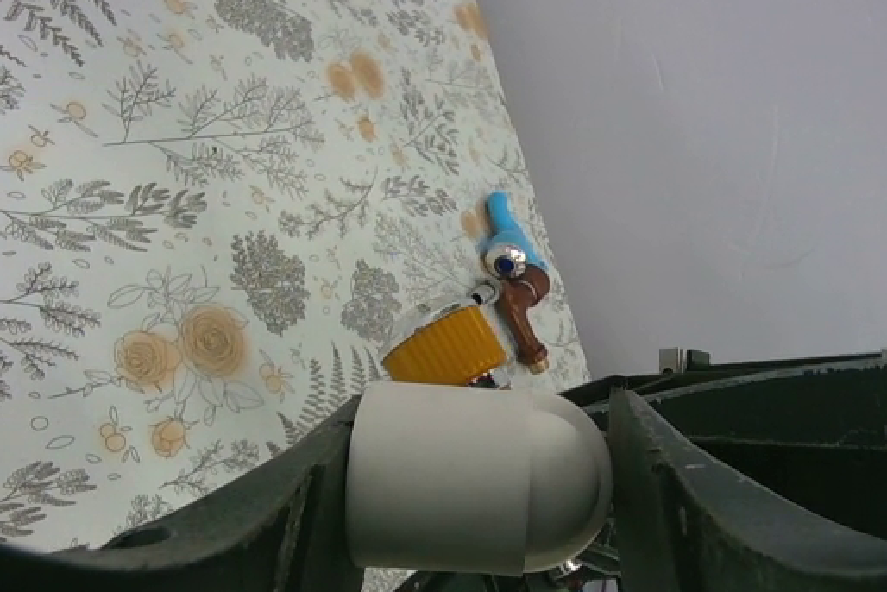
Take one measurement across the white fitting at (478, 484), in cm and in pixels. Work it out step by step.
Physical size: about 3.1 cm
Opposite edges: (474, 571), (484, 390)
Apparent size = sqrt((484 - 474)^2 + (571 - 390)^2) = 181 px
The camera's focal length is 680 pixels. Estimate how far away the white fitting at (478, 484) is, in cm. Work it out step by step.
Depth = focal length * physical size / apparent size = 680 * 3.1 / 181 = 11.6 cm
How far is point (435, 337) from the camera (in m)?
0.21
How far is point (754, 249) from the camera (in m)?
0.76
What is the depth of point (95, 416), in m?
0.29
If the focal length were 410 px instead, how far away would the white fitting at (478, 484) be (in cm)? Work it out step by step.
Depth = focal length * physical size / apparent size = 410 * 3.1 / 181 = 7.0 cm
